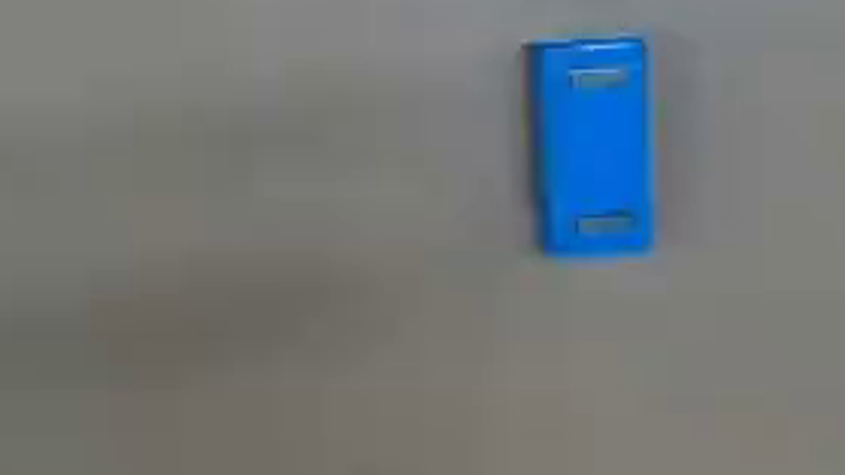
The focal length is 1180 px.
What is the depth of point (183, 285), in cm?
61.0
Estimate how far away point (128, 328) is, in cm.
61.2
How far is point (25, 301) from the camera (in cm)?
61.0
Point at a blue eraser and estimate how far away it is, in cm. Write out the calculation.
Position in the image: (589, 83)
Edge pixels: (586, 41), (596, 256)
Apparent span = √((596 - 586)² + (256 - 41)²) = 215 px
Actual span ≈ 10.7 cm
Depth = focal length · actual span / apparent span = 1180 · 10.7 / 215 = 58.7 cm
